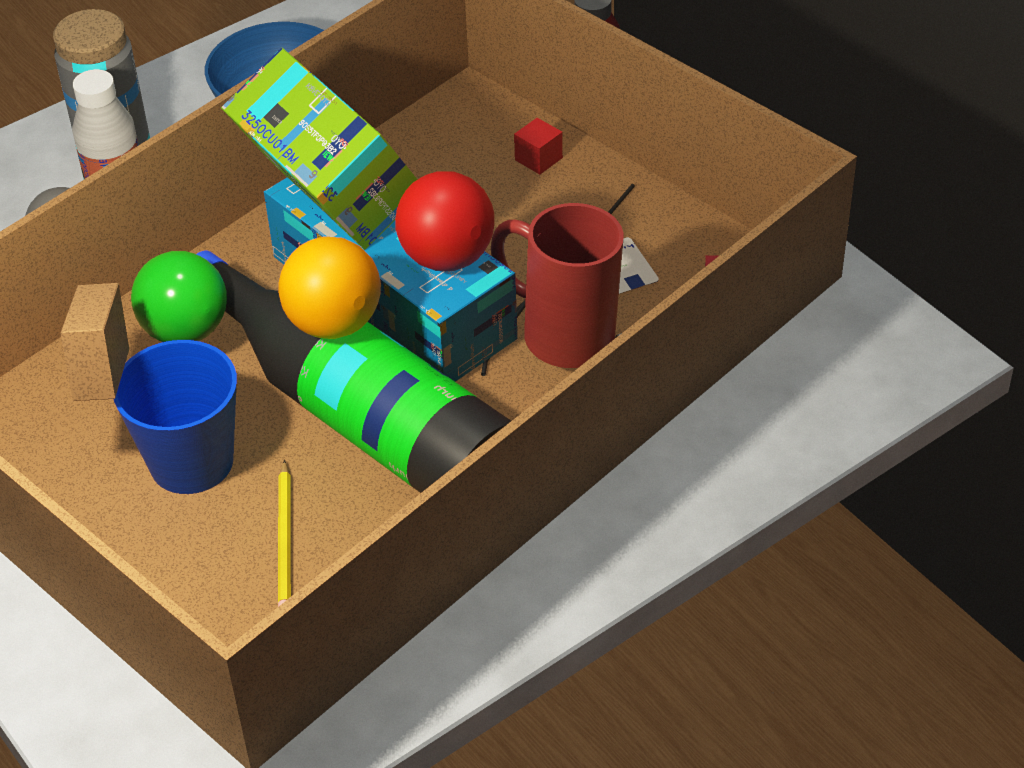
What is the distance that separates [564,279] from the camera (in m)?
1.401

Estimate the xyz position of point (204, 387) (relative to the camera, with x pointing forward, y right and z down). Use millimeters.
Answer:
(1417, -216, 2)

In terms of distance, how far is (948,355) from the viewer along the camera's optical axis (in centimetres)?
148.3

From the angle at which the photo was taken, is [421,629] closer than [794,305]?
Yes

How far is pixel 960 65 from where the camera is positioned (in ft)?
5.595

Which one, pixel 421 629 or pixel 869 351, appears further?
pixel 869 351

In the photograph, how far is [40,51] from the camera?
2.801 meters

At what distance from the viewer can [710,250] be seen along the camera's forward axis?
1.563m

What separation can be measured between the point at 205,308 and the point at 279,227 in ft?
0.406

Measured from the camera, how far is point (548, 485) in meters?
1.356

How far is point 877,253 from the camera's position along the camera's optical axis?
1.930 metres

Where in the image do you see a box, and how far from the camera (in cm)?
[95, 342], 132.0 cm

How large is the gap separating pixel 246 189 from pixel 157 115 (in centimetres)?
15.8

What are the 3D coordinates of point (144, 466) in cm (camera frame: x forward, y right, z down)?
(142.7, -26.0, 5.8)

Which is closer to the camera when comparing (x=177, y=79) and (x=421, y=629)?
(x=421, y=629)

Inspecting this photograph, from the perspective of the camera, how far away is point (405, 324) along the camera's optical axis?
1456 mm

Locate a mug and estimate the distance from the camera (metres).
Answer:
[568, 291], 1.408 metres

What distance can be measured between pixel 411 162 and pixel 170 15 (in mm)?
1314

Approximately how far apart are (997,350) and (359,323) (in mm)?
722
